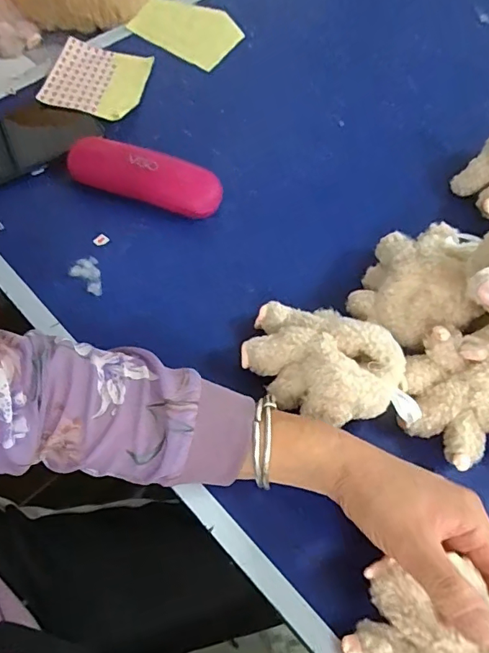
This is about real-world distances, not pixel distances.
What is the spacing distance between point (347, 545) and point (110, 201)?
0.369 m

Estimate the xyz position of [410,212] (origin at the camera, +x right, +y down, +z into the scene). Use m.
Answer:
(0.165, -0.112, 0.520)

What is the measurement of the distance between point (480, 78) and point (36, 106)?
521 millimetres

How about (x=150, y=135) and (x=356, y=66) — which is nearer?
(x=150, y=135)

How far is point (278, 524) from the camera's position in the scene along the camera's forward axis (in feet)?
1.124

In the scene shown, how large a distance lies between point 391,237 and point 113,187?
0.266m

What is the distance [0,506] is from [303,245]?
0.406m

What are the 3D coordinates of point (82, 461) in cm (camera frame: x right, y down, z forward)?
(-11.2, 9.4, 30.9)

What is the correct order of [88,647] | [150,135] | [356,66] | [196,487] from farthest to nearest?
[356,66] → [150,135] → [88,647] → [196,487]

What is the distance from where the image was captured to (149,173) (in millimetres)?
462

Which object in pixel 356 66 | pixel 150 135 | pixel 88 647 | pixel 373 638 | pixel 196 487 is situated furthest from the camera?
pixel 356 66

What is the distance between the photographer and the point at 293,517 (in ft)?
1.125

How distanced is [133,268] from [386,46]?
0.464 meters

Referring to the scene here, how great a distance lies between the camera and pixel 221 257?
452 millimetres

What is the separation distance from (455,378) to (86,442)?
0.279 m

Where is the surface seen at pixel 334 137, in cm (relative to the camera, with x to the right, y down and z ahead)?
(9.4, -20.1, 55.9)

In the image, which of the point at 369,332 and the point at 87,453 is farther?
the point at 369,332

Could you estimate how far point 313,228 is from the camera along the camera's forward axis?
0.481 m

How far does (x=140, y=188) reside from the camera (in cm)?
46.6

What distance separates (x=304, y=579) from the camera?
32.9 centimetres

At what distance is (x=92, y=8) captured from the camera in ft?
1.938

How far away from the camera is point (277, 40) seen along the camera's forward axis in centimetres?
62.4

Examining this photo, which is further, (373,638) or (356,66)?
(356,66)
